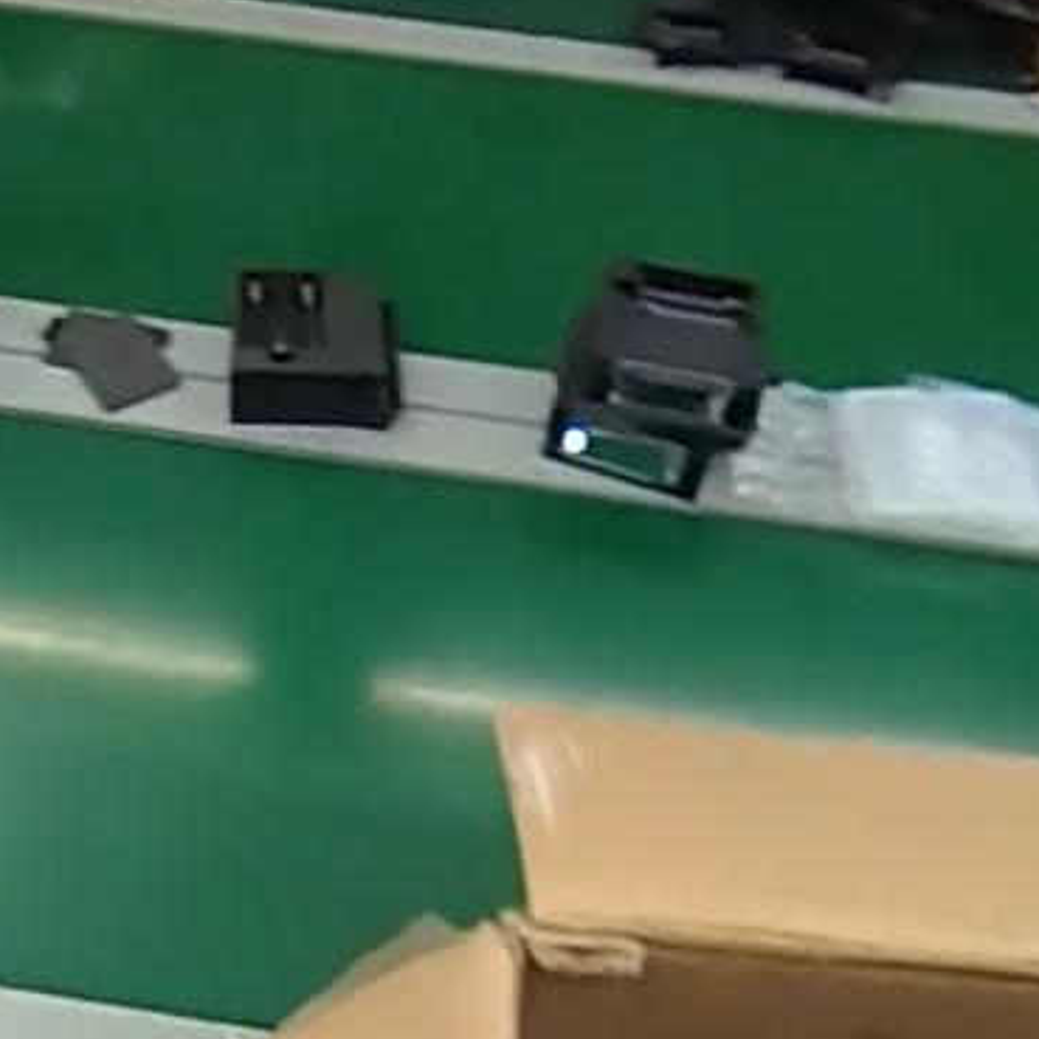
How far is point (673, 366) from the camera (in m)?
0.79
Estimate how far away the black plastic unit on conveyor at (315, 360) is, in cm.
86.1
